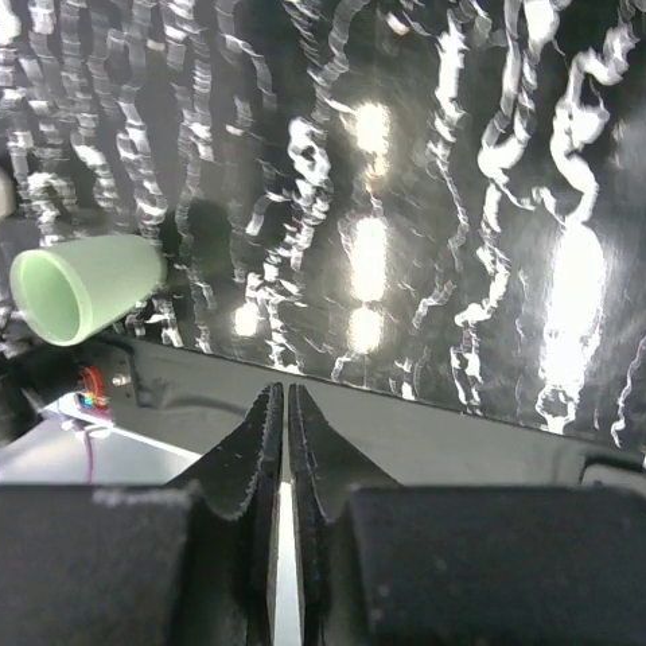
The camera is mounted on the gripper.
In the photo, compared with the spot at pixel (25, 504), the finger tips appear higher.
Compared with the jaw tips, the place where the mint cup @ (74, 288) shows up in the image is higher.
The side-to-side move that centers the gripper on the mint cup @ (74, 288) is 15.4cm left.
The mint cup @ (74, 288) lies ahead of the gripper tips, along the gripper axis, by 18.7cm.
